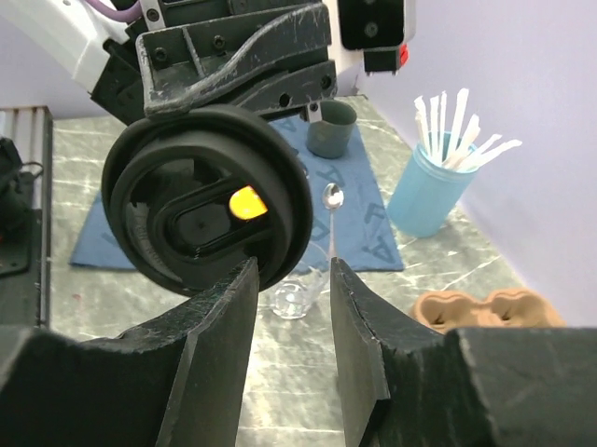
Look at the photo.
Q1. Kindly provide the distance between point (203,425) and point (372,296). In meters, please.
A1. 0.052m

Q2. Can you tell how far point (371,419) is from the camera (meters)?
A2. 0.064m

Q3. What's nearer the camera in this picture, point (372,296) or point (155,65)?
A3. Point (372,296)

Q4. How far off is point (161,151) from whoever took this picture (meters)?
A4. 0.129m

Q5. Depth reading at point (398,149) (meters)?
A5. 0.827m

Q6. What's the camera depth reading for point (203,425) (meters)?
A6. 0.076m

